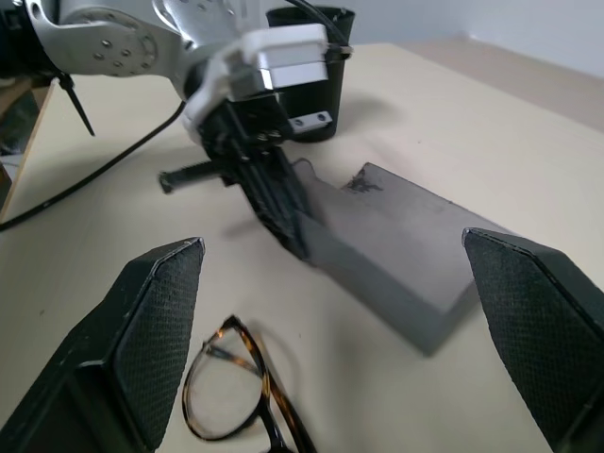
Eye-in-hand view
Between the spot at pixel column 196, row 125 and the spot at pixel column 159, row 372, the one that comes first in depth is the spot at pixel column 159, row 372.
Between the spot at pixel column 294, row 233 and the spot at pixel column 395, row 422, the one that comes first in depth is the spot at pixel column 395, row 422.
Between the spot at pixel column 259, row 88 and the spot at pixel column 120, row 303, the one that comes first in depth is the spot at pixel column 120, row 303.
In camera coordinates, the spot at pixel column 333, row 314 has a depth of 0.21 m.
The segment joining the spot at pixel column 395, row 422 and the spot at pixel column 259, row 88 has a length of 0.17 m.
